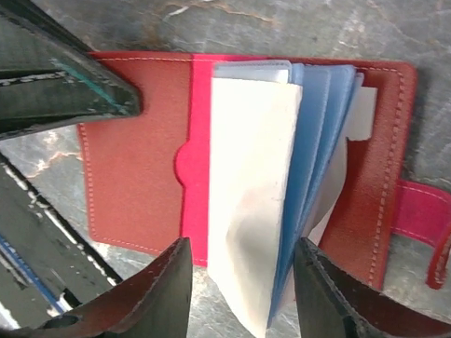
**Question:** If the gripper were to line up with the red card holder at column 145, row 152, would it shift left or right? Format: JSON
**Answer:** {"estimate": "left"}

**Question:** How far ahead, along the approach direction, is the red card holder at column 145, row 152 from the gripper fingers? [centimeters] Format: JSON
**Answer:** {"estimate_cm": 6.9}

